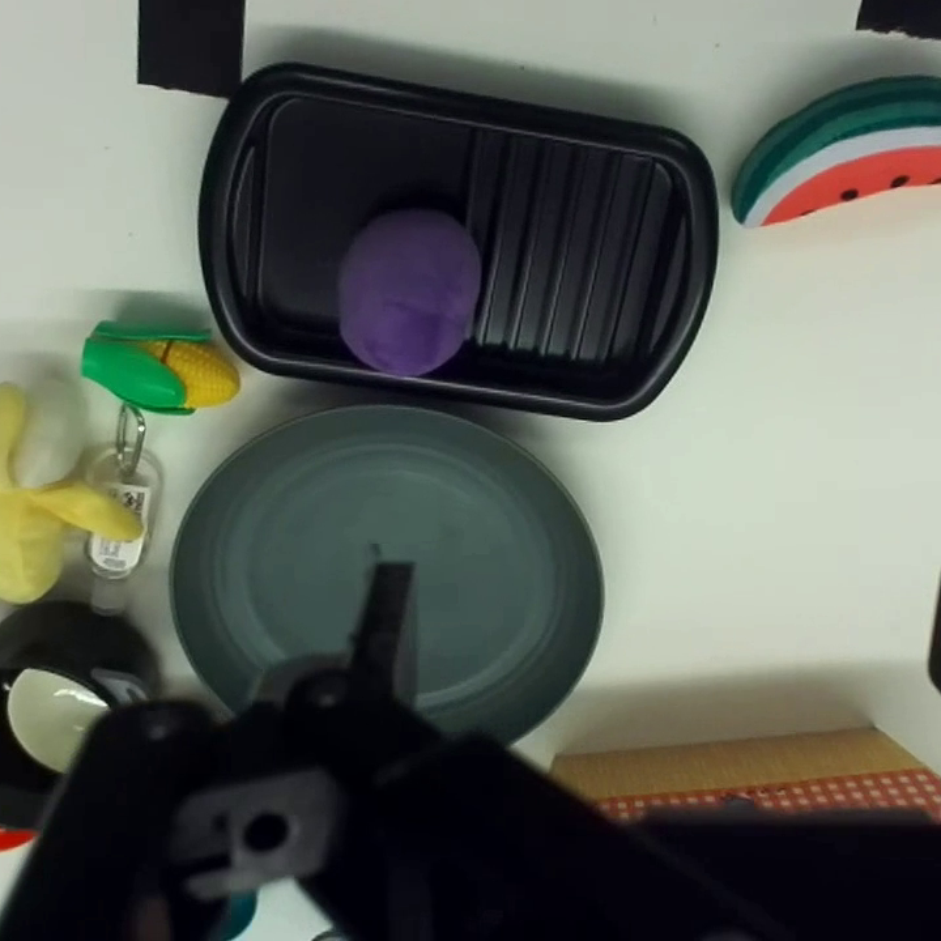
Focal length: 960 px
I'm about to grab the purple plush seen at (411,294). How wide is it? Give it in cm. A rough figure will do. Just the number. 7
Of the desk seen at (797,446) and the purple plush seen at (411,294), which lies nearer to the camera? purple plush
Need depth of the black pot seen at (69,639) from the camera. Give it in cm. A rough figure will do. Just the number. 55
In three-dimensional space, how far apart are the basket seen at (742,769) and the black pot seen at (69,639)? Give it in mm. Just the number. 414
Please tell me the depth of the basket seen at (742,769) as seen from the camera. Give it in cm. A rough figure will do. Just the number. 60
